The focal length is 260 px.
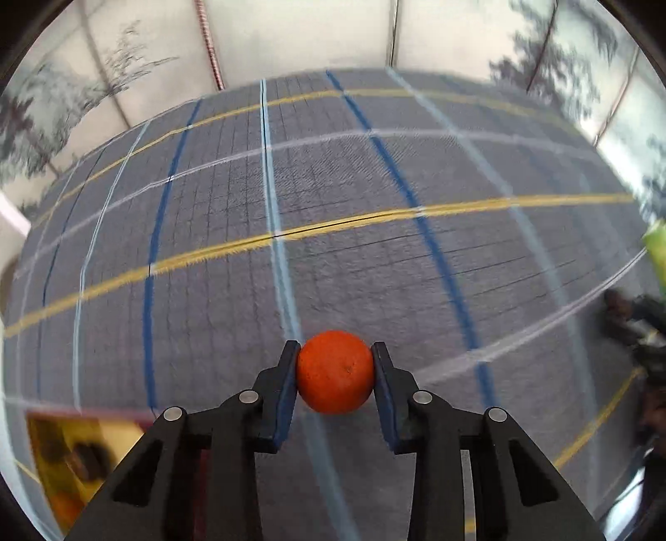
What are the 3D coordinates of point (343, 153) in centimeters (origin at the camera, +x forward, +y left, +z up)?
(20.4, -0.8, 11.2)

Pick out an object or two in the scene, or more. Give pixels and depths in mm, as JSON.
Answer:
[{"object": "round orange fruit", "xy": [335, 371], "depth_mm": 91}, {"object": "checked tablecloth", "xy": [333, 208], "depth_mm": 177}]

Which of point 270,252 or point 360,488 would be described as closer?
point 360,488

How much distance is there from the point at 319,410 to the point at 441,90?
1.416ft

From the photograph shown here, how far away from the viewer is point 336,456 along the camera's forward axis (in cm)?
11.1

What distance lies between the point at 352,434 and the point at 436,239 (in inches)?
5.28

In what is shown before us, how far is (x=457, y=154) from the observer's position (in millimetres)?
209

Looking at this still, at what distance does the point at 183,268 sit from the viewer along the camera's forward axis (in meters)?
0.159

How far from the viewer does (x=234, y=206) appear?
0.180 m

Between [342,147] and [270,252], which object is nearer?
[270,252]

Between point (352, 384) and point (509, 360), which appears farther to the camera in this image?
point (509, 360)

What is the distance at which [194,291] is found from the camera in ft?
0.496

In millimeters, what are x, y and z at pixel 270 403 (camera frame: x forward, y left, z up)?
(73, 20, -38)

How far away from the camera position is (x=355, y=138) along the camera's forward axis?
21.5 cm

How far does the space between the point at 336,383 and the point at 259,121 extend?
27.3 centimetres

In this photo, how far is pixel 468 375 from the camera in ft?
0.417

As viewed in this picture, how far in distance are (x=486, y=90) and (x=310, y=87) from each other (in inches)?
13.25

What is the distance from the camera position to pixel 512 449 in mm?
48
